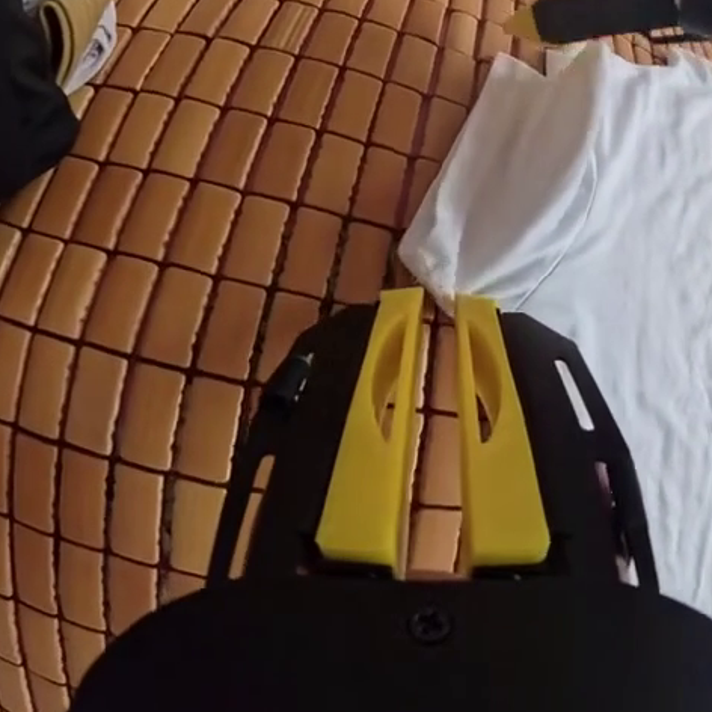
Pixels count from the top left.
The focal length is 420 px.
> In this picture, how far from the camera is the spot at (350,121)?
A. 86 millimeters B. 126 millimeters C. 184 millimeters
C
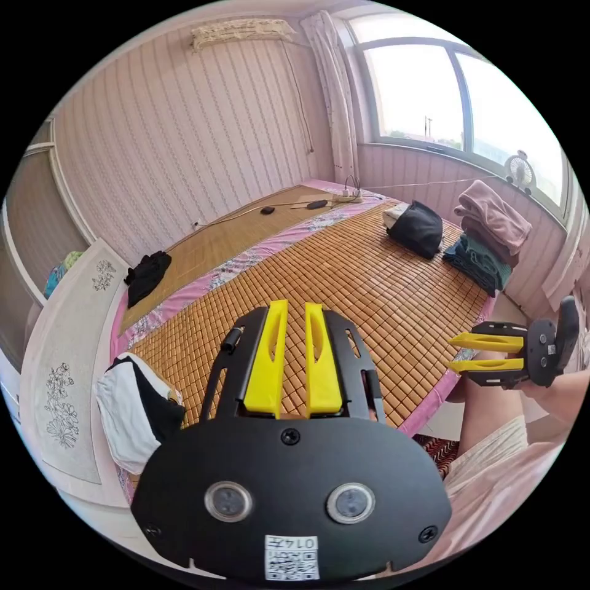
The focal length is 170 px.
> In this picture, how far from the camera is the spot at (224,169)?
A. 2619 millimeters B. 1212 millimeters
B
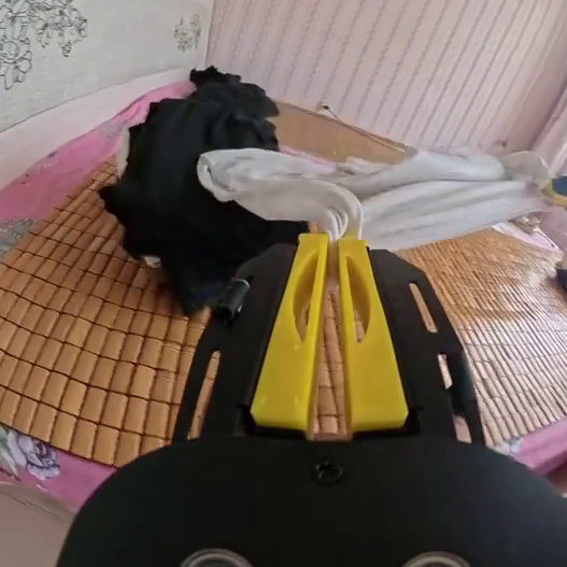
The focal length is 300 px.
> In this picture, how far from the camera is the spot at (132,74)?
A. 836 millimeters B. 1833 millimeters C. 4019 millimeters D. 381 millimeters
A
